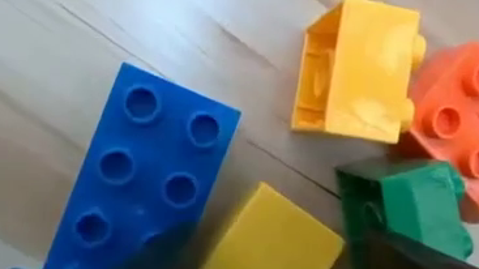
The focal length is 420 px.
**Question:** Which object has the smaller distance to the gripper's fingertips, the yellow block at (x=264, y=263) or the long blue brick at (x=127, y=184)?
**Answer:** The yellow block.

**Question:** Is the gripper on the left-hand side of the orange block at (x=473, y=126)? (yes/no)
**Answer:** Yes.

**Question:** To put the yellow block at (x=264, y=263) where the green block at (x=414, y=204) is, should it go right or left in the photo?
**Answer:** Right.

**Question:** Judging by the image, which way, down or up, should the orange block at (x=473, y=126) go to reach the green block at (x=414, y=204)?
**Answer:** Down.

